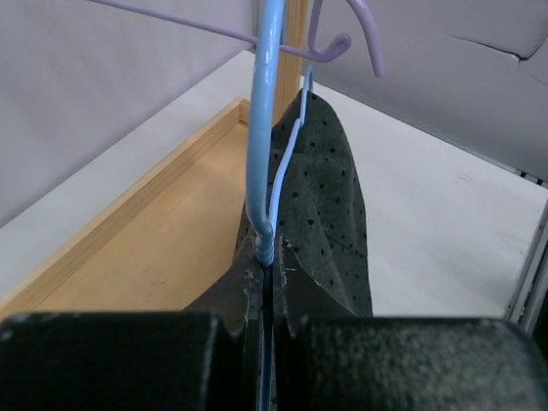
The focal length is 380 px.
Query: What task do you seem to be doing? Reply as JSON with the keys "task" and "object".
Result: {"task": "handling a hanger near a dark spotted cloth, perhaps to hang it up or take it down", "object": "light blue hanger"}
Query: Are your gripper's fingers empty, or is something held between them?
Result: Something is held between them: a light blue rod-like piece that looks like part of a hanger.
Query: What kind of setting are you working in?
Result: It's an indoor spot with pale walls or panels, a white surface and a light wooden frame or tray.
Query: Is point column 519, row 306 at a shallower depth than the spot at column 333, row 206?
Result: No.
Query: is point column 304, row 310 closer than 6.9 in to the camera
Result: Yes.
Query: Can you tell how far point column 106, row 324 is from the camera? (in inches) Number only.
Result: 1.4
